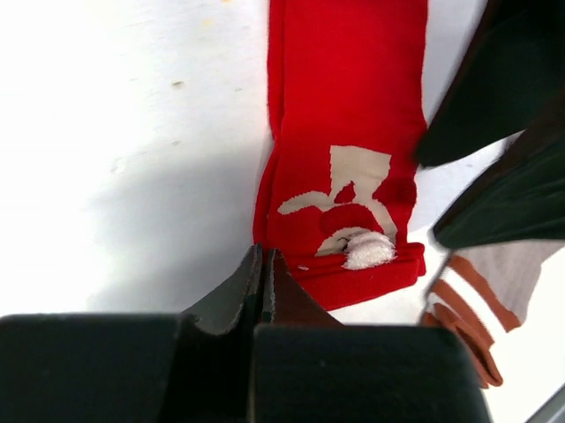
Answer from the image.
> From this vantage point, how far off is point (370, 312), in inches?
7.5
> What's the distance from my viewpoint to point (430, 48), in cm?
20.0
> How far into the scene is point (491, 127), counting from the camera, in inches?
6.0
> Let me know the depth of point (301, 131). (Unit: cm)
15.9
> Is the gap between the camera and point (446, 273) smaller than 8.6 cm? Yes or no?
No
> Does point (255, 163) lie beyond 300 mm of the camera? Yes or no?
No
